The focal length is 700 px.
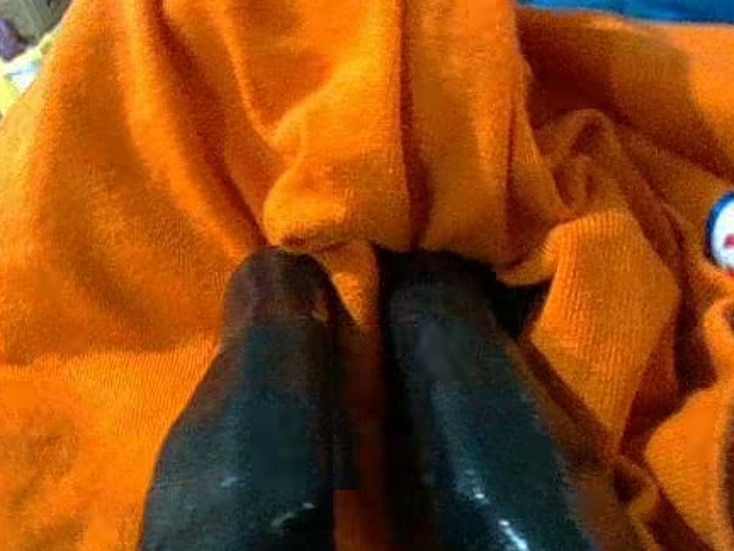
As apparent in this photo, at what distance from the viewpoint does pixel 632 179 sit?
92 mm

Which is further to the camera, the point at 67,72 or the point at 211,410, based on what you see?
the point at 67,72

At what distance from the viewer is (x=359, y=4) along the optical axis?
8.1 centimetres

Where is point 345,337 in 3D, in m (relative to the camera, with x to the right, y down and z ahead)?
(-0.003, 0.007, 0.084)

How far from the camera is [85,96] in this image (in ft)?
0.320

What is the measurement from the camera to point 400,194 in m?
0.079

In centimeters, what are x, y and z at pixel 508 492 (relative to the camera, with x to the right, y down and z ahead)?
(1.2, 1.9, 6.2)

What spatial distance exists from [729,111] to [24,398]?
0.107 metres

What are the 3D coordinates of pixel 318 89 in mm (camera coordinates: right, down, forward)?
(-6, -23, 85)

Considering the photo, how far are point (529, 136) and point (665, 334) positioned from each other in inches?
1.11

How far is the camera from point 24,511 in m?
0.096

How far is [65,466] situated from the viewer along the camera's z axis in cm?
9.9

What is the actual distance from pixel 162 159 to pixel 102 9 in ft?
0.081

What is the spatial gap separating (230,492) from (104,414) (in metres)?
0.051

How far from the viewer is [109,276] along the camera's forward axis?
103mm

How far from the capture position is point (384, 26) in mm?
78

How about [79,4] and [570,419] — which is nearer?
[570,419]

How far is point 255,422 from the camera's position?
63mm

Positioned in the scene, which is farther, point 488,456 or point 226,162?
point 226,162

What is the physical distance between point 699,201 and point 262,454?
0.066 m
